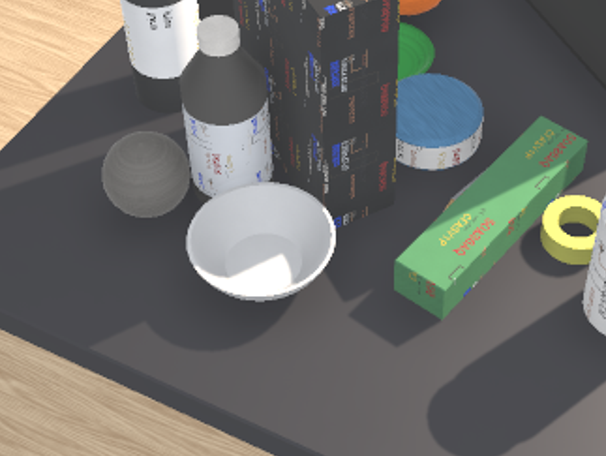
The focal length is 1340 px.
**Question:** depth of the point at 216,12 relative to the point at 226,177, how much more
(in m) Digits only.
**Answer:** 0.174

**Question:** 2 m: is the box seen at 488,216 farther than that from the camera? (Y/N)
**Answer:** N

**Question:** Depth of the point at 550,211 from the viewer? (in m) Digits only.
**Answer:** 1.027

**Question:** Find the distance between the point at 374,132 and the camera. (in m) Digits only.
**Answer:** 0.986

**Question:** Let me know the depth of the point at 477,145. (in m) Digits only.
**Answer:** 1.089

